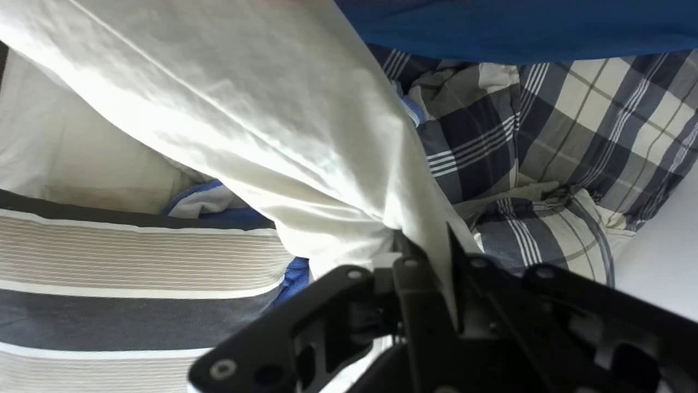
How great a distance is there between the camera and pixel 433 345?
85 millimetres

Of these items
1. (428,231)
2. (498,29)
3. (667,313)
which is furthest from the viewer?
(498,29)

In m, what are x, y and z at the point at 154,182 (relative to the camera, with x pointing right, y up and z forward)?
(-0.313, 0.026, 0.641)

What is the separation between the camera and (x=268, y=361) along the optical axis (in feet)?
0.28

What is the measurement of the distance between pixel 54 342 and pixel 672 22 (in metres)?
1.16

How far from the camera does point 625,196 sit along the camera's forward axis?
1080mm

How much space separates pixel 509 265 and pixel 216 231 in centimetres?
44.4

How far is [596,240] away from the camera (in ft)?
2.39

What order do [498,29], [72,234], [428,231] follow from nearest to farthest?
[428,231] < [72,234] < [498,29]

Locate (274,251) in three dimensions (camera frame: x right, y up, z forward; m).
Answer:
(-0.111, -0.076, 0.584)

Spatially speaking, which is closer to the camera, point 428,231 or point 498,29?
point 428,231

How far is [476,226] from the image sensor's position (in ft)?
2.06

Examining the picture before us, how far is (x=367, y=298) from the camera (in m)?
0.12

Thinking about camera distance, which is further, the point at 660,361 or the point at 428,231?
the point at 428,231

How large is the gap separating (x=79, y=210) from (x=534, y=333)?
1.970 feet

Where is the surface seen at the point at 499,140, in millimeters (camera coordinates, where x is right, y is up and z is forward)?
(287, 112, 768)

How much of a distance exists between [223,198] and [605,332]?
2.002ft

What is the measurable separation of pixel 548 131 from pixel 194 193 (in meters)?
0.75

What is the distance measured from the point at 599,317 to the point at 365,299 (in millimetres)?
62

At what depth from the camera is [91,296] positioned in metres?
0.52

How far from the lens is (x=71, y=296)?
0.51 meters

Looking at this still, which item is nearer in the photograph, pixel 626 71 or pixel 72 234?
pixel 72 234

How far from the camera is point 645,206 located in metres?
1.12
